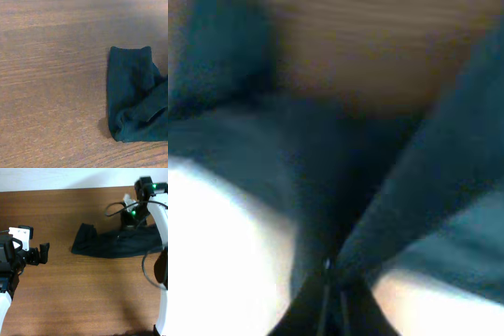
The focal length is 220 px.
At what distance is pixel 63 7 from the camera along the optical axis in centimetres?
42.1

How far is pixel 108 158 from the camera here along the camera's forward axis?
0.994ft

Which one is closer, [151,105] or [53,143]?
[53,143]

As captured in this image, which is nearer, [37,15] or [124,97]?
[124,97]

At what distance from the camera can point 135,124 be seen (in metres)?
0.32

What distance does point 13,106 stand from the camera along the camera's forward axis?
0.30 meters

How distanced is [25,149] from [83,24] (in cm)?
24.8

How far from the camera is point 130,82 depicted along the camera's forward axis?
0.37m

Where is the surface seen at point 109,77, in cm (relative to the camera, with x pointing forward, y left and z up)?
(36.8, -4.1, 1.1)

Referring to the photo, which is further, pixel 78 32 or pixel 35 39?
pixel 78 32

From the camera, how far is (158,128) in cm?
33.0

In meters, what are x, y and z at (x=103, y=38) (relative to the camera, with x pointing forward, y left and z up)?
(0.408, -0.034, 0.083)

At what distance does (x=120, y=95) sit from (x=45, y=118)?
4.93 inches

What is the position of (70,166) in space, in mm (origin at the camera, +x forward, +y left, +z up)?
(285, 19, -108)

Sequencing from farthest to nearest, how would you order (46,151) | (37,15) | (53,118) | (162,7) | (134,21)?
(162,7) > (134,21) > (37,15) > (53,118) > (46,151)

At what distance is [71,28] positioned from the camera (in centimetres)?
40.2

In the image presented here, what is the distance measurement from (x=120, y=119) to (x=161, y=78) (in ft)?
0.38

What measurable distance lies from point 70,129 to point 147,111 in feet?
0.38

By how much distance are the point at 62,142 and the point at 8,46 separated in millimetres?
178

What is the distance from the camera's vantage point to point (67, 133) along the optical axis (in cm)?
30.5

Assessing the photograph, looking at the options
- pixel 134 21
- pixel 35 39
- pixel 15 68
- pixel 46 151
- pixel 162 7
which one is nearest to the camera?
pixel 46 151

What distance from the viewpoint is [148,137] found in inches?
12.80

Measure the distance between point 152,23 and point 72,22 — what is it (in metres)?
0.16
